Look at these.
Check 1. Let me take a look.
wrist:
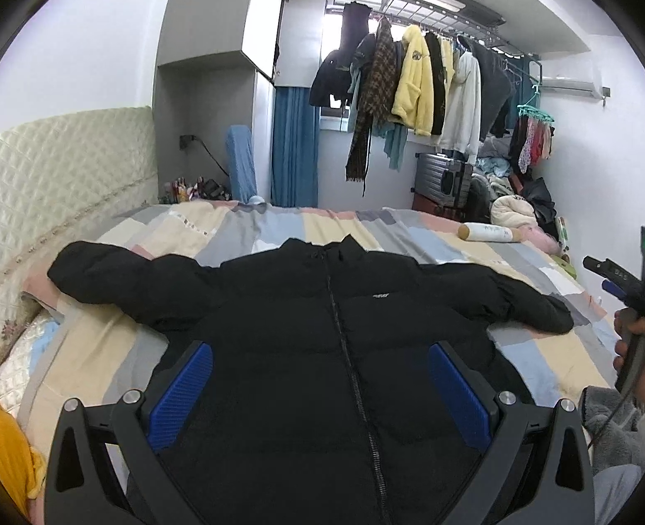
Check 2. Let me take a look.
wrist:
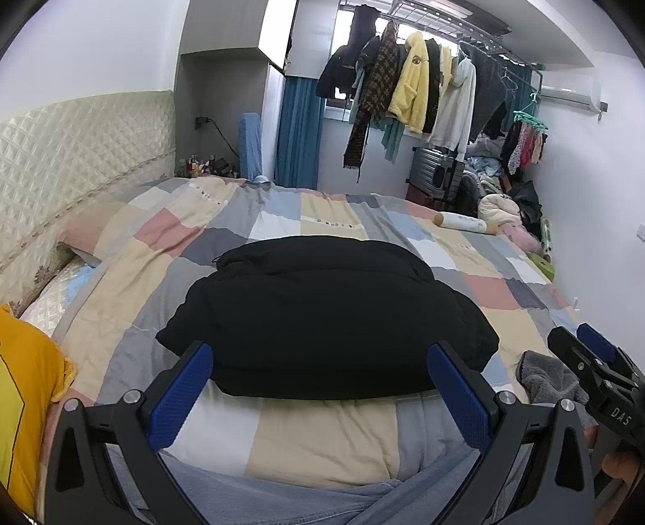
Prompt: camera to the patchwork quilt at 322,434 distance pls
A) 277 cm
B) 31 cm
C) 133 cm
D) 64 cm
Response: B

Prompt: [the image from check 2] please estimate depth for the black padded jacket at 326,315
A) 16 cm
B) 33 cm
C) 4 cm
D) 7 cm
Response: B

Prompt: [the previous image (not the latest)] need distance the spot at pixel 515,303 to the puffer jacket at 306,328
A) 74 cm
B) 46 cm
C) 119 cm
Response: B

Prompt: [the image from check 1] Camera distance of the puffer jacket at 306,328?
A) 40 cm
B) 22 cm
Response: A

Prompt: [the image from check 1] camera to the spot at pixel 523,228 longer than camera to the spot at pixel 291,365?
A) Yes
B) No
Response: A

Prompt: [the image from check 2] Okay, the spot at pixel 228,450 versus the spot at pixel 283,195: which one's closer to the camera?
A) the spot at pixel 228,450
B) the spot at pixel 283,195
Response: A

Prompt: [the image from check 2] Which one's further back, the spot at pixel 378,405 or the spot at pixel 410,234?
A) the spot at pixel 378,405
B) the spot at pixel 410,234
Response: B

